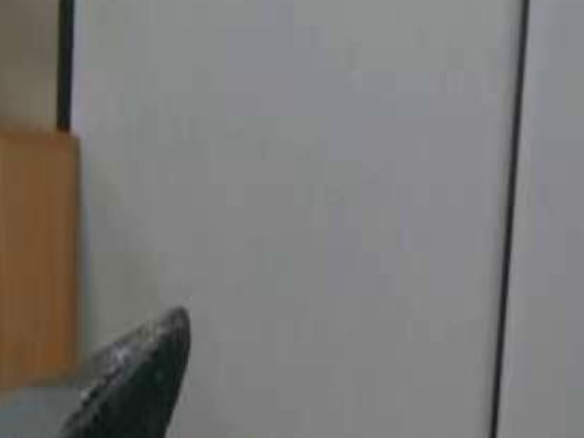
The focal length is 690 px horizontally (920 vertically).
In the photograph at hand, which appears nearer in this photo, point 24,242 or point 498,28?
point 498,28

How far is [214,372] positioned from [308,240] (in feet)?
0.572

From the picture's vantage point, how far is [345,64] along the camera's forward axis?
29.70 inches

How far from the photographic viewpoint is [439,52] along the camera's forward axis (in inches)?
27.85

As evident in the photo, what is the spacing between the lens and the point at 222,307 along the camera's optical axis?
840 millimetres

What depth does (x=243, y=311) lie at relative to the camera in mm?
828

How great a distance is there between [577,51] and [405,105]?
17.8 cm

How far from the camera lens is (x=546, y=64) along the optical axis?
65.9 centimetres

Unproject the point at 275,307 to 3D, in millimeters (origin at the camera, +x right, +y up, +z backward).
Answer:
(-19, -77, -809)

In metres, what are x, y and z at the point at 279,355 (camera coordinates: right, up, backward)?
(-0.014, -0.118, -0.811)

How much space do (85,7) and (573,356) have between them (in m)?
0.635

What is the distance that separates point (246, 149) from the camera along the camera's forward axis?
813 millimetres

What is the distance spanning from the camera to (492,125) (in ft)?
2.252

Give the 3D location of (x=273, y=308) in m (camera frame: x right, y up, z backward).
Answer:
(-0.020, -0.078, -0.811)

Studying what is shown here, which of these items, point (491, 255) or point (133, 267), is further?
point (133, 267)

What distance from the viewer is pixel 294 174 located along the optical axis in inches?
31.03

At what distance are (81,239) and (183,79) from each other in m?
0.208

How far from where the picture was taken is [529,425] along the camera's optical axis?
68.4 cm

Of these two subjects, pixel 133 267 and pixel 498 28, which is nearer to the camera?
pixel 498 28

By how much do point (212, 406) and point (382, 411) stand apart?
8.45 inches

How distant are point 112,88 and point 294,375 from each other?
333 millimetres
